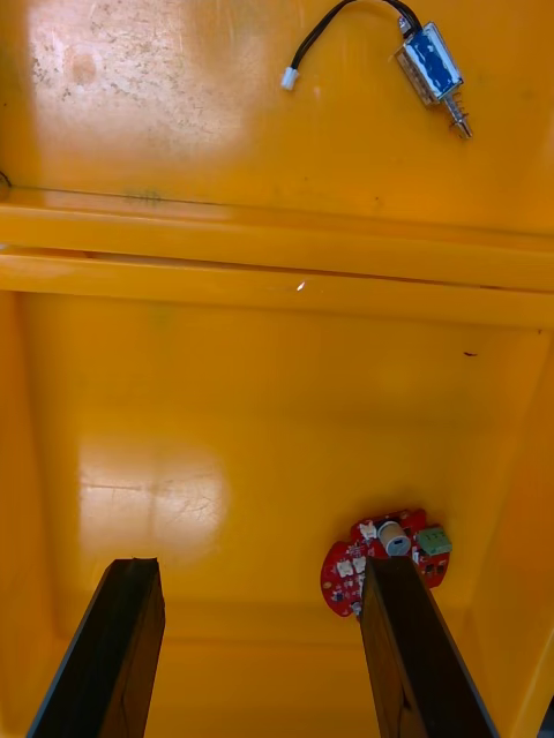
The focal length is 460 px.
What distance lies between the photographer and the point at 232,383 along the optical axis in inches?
10.40

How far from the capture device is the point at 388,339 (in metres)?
0.26

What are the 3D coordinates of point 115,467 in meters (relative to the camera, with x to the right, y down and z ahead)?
(-0.094, 0.069, 0.283)

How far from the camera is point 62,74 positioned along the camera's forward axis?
21.1 cm

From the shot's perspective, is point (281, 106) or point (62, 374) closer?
point (281, 106)

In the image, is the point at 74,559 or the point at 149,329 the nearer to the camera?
the point at 149,329

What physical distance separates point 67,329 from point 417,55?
0.722 feet

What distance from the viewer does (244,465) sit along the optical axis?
11.15 inches

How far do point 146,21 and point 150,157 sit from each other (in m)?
0.06

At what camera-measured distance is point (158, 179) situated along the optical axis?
227 mm

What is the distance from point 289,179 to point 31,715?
367mm

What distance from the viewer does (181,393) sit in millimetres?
266

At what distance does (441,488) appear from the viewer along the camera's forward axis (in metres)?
0.29

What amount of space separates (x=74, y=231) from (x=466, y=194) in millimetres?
189

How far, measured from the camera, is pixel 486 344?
0.26 meters

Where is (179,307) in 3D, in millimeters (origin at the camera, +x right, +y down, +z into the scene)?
(-47, -28, 249)

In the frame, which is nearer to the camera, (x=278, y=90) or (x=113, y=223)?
(x=113, y=223)

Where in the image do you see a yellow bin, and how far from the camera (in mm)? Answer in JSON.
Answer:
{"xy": [277, 393], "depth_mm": 267}
